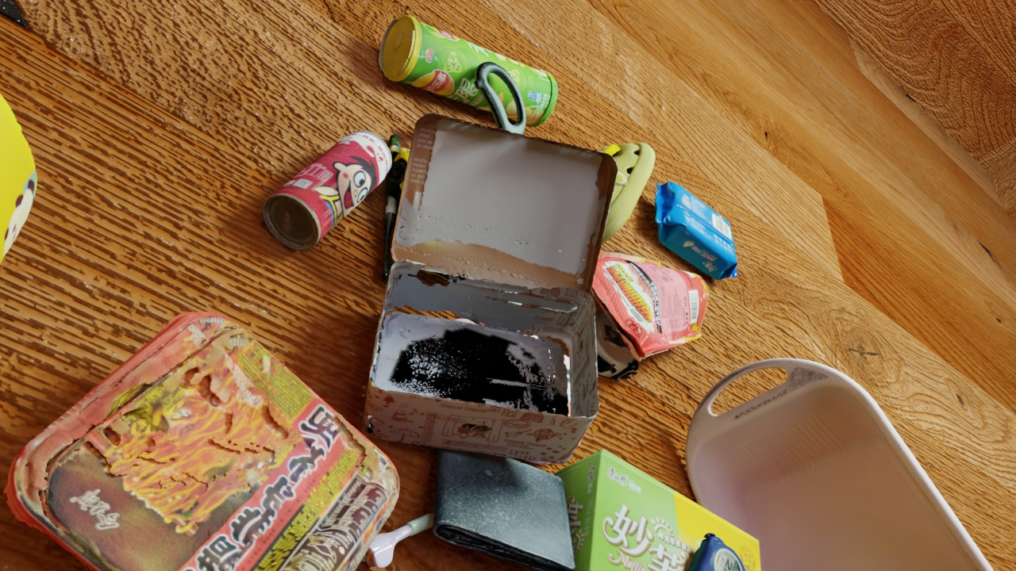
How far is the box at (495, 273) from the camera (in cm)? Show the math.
Opposite edges: (526, 136), (473, 452)
True size ≈ 26.6 cm
Size in the image = √((526 - 473)² + (452 - 136)²) = 320 px
Focal length ≈ 730 px
Distance from the camera = focal length · true size / size in the image = 730 · 26.6 / 320 = 60.7 cm
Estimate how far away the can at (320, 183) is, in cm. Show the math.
Opposite edges: (273, 236), (385, 142)
True size ≈ 12.9 cm
Size in the image = √((385 - 273)² + (236 - 142)²) = 146 px
Distance from the camera = focal length · true size / size in the image = 730 · 12.9 / 146 = 64.5 cm
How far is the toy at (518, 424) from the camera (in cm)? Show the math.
Opposite edges: (457, 426), (589, 425)
True size ≈ 12.2 cm
Size in the image = √((589 - 457)² + (426 - 425)²) = 132 px
Distance from the camera = focal length · true size / size in the image = 730 · 12.2 / 132 = 67.5 cm
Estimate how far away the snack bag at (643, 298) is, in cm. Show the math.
Opposite edges: (593, 292), (707, 292)
True size ≈ 12.7 cm
Size in the image = 707 - 593 = 114 px
Distance from the camera = focal length · true size / size in the image = 730 · 12.7 / 114 = 81.3 cm
